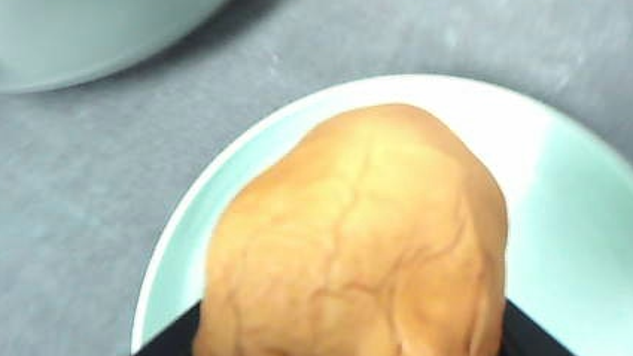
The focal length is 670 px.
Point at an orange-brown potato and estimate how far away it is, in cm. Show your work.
Pixel: (352, 328)
Endpoints: (203, 305), (501, 312)
Span in pixels = sqrt((501 - 203)^2 + (312 - 305)^2) = 298 px
Actual span: about 4.4 cm
Depth = focal length * actual span / span in pixels = 670 * 4.4 / 298 = 9.9 cm
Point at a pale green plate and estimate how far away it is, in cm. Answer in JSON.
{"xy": [606, 273], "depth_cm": 25.3}
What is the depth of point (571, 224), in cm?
25.9
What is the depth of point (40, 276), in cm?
28.5
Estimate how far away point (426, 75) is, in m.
0.289
